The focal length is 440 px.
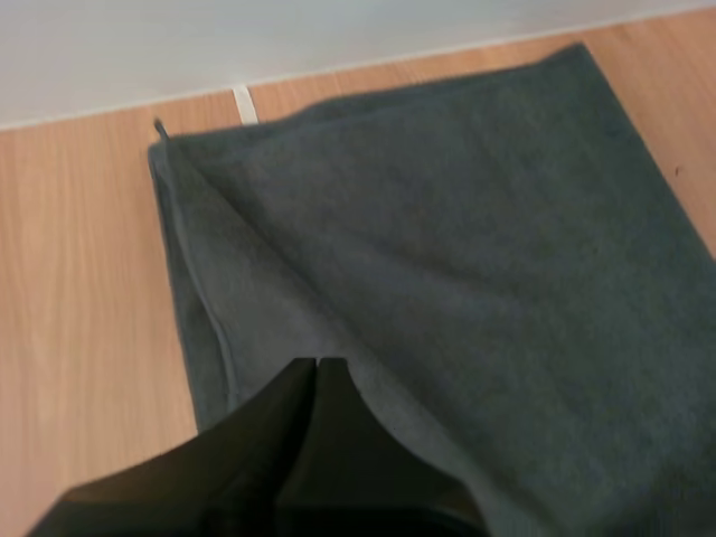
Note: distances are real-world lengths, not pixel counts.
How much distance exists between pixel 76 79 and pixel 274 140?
0.131m

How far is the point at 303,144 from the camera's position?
12.17 inches

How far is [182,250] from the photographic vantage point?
0.282 meters

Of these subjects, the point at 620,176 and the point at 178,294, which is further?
the point at 620,176

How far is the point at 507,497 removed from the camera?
0.855 ft

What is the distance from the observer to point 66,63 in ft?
0.878

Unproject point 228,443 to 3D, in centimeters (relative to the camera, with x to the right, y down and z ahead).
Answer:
(-2.3, 3.0, 7.2)

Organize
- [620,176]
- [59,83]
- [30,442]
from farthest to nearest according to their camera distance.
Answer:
1. [620,176]
2. [59,83]
3. [30,442]

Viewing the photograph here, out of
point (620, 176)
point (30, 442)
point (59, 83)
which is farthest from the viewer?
point (620, 176)

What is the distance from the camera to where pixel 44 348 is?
0.862 ft

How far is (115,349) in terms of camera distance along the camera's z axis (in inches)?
10.49

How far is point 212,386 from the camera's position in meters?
0.264

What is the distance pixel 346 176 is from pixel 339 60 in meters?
0.099

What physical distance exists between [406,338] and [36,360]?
22.6cm

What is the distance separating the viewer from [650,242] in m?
0.320

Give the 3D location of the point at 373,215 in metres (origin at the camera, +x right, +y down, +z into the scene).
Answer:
(0.005, -0.035, 0.301)

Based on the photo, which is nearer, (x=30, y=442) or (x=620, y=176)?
(x=30, y=442)

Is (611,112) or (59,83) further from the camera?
(611,112)

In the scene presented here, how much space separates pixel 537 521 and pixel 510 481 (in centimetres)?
2.7

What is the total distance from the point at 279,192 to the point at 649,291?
271mm

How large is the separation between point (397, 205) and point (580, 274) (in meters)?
0.138

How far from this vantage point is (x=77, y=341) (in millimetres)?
266

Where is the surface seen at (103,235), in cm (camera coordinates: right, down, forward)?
(-17.4, -2.0, 28.6)
